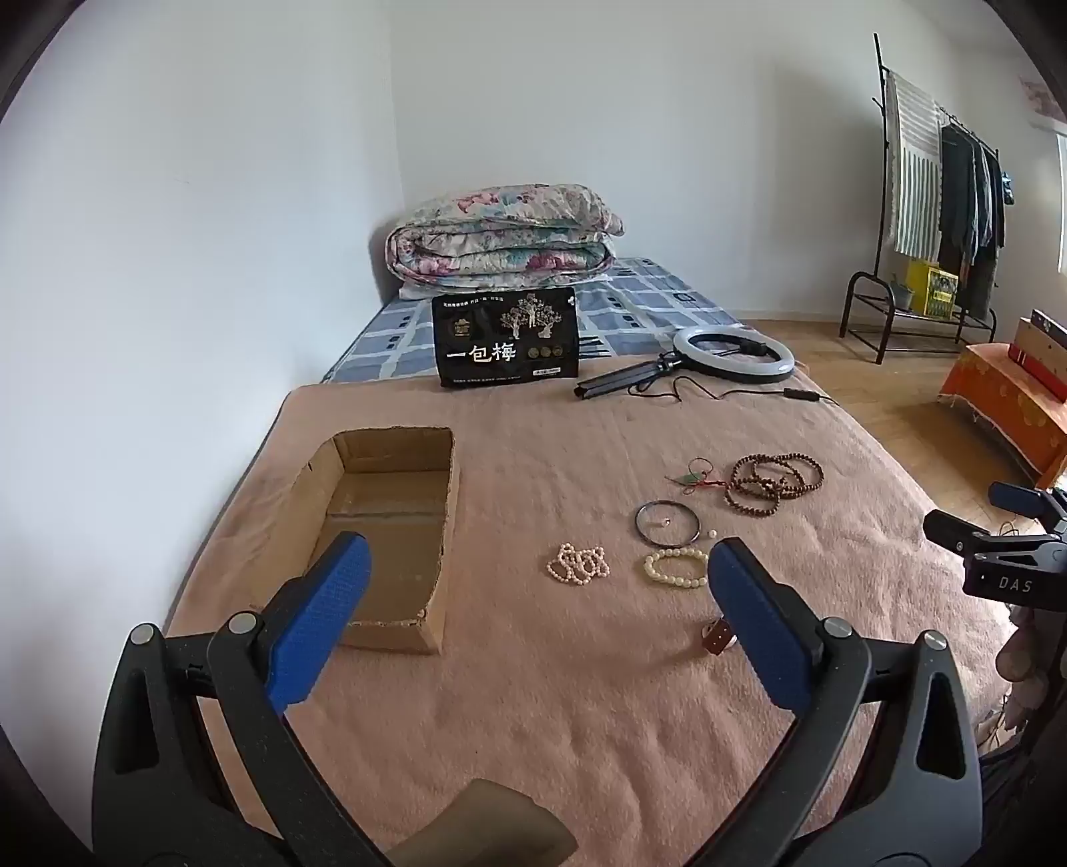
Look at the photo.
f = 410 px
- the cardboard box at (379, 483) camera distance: 48 centimetres
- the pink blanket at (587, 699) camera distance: 26 centimetres
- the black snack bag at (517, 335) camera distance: 66 centimetres
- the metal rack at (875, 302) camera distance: 145 centimetres
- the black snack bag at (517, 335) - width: 15 centimetres
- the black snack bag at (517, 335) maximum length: 24 centimetres
